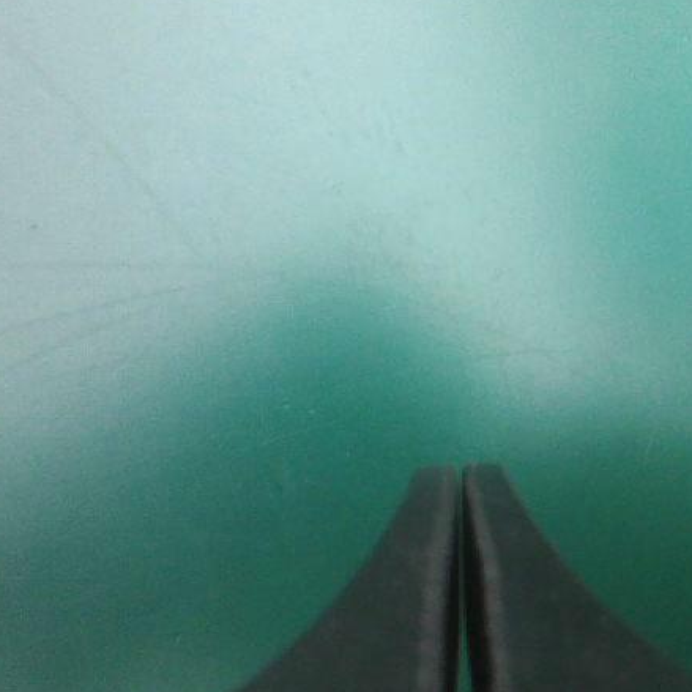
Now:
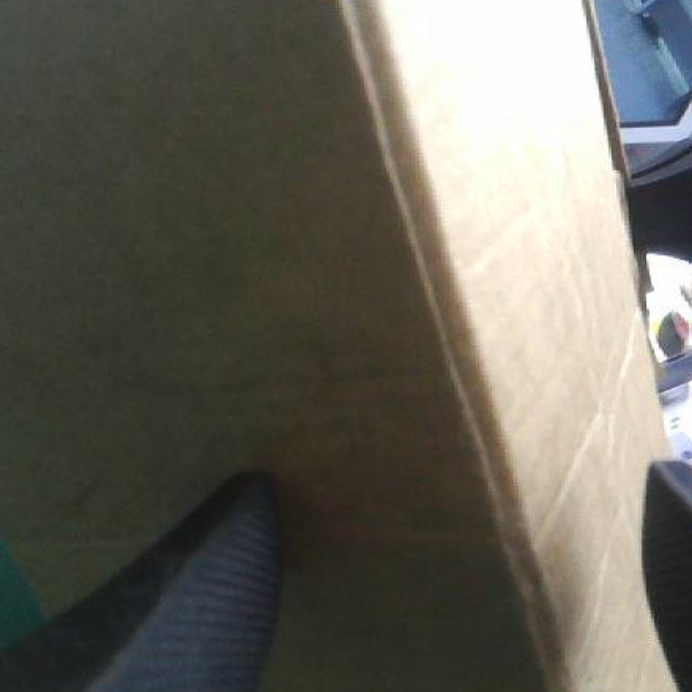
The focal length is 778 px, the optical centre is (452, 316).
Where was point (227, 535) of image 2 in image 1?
on the gripper
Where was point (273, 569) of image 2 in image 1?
on the gripper
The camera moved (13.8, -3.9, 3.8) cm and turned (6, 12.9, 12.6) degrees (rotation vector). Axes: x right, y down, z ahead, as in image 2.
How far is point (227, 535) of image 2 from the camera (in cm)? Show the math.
Same point in image 1: it moves with the camera, so can't triangulate
Depth ≈ 9.7 cm
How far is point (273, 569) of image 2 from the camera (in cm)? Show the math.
Same point in image 1: it moves with the camera, so can't triangulate
Depth ≈ 11.5 cm
